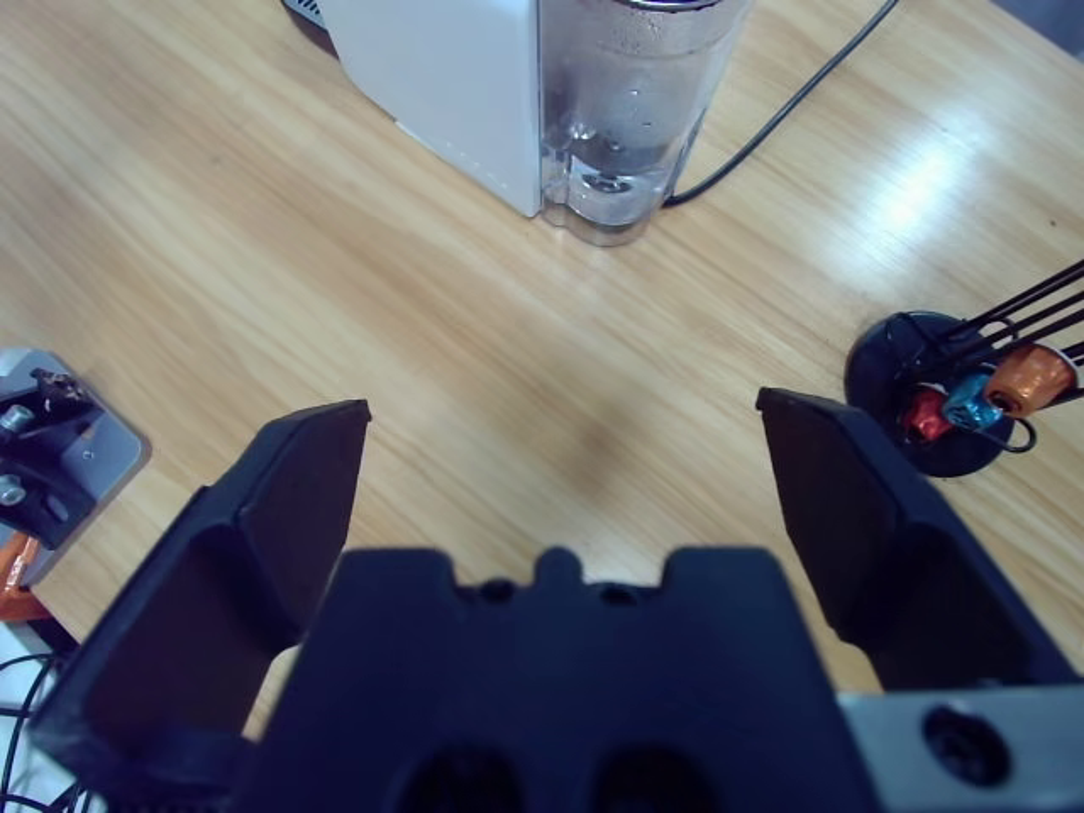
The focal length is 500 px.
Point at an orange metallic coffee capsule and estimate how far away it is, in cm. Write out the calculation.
Location: (1034, 373)
Edges: (1011, 352), (1047, 404)
Size in the image = √((1047 - 1011)² + (404 - 352)²) = 63 px
Physical size ≈ 2.9 cm
Distance = focal length × physical size / size in the image = 500 × 2.9 / 63 = 23.0 cm
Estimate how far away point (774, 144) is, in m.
0.37
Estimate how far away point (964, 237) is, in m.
0.36
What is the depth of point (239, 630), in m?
0.08
